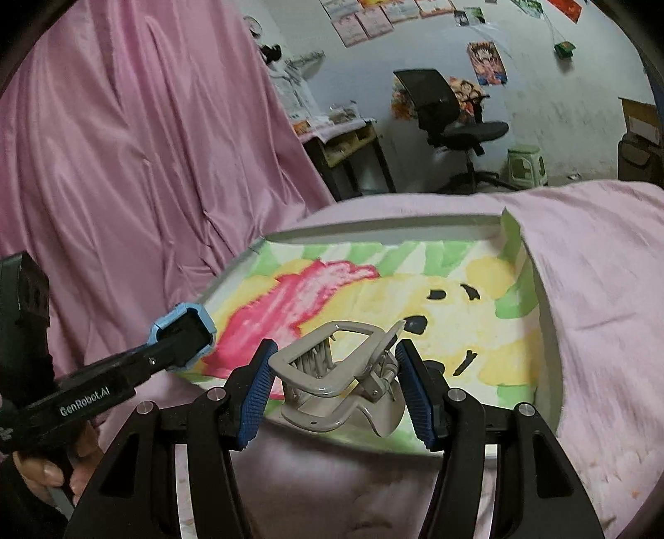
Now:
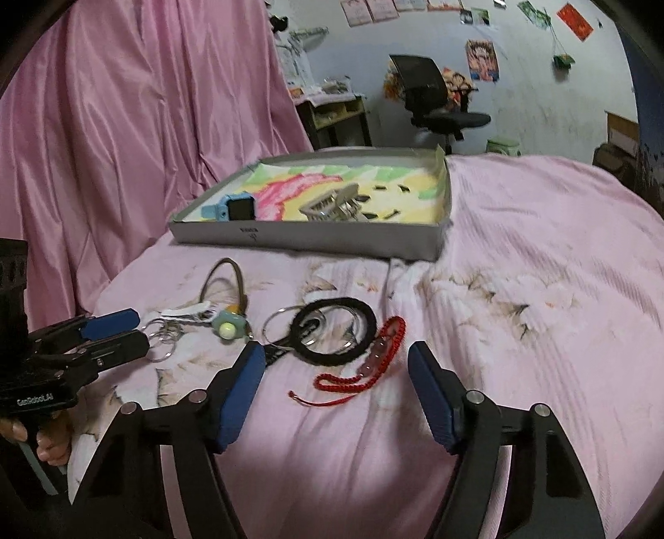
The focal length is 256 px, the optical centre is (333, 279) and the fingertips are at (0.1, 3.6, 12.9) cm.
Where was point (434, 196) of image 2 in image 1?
[520, 313]
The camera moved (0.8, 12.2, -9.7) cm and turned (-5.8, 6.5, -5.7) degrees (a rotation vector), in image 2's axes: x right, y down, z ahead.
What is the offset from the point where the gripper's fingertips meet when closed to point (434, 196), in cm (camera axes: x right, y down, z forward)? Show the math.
In image 1: (520, 313)
Lens distortion: too large to triangulate
Estimated depth ~ 27.6 cm
Right of the camera ~ 12.0 cm
Down from the camera ~ -9.9 cm
Offset = (right, down, depth) - fingertips = (12.0, -9.9, 27.6) - (0.1, 3.6, 12.9) = (11.9, -13.5, 14.7) cm
Would closing now pinch that exact spot? no
